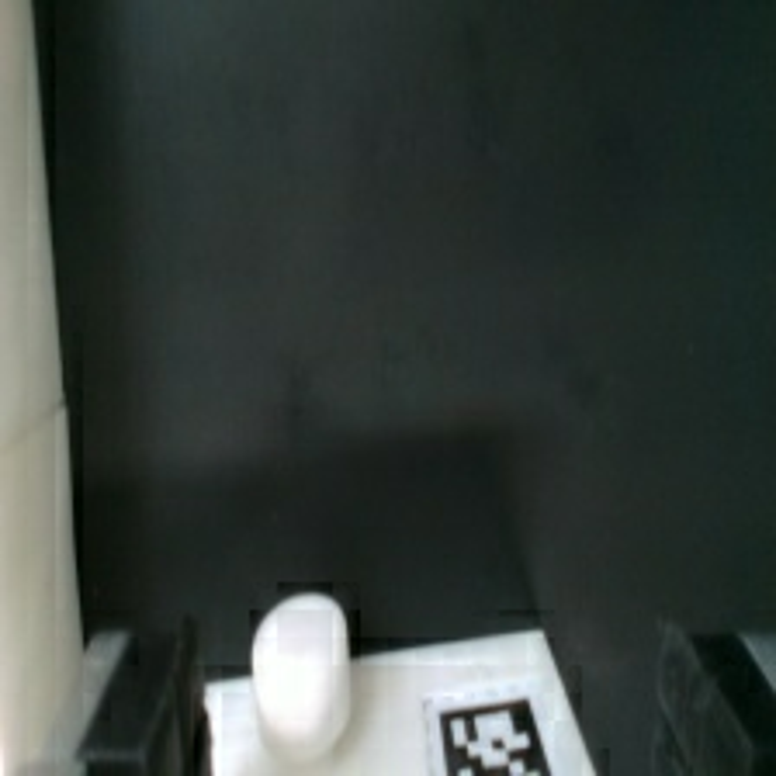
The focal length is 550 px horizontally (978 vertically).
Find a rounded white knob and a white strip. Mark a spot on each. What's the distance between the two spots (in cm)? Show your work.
Rounded white knob: pixel (303, 666), depth ≈ 10.8 cm
White strip: pixel (25, 348), depth ≈ 10.9 cm
Gap in the image plane ≈ 6.6 cm
Depth gap = 10.9 − 10.8 = 0.1 cm
Total distance = √(gap in the image plane² + depth gap²) = √(6.6² + 0.1²) = 6.6 cm
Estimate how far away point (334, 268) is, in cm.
12.0
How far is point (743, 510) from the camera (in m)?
0.13
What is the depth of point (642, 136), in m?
0.12
